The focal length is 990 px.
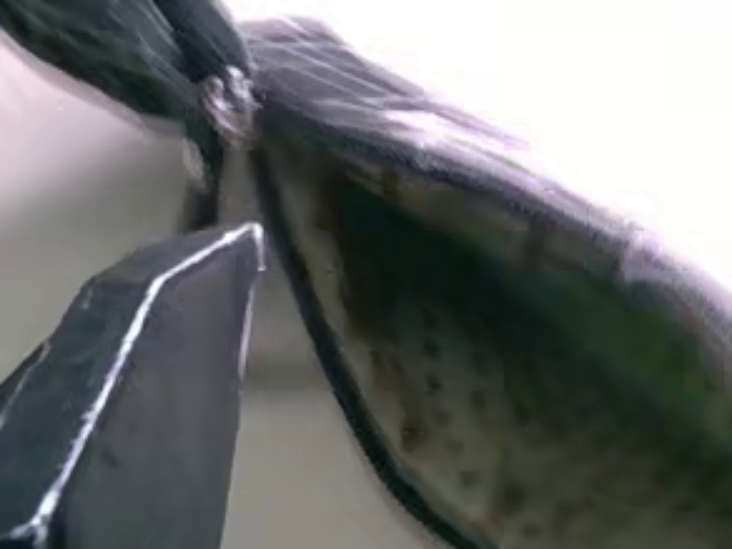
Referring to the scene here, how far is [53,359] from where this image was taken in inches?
2.98

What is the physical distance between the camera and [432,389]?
0.186 metres

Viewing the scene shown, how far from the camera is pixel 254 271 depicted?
10.4cm

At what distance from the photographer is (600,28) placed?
1.045ft

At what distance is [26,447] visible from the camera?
0.068 meters

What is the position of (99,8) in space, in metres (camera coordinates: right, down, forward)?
(-0.049, -0.049, 0.184)

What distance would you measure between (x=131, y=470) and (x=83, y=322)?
1.3 centimetres

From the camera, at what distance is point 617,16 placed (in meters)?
0.326

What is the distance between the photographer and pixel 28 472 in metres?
0.067

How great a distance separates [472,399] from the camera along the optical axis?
0.187m

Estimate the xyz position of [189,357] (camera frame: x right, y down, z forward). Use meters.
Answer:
(-0.014, 0.007, 0.085)

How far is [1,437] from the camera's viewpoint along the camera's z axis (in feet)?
0.229

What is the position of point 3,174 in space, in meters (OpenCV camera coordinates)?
(-0.084, -0.024, 0.241)
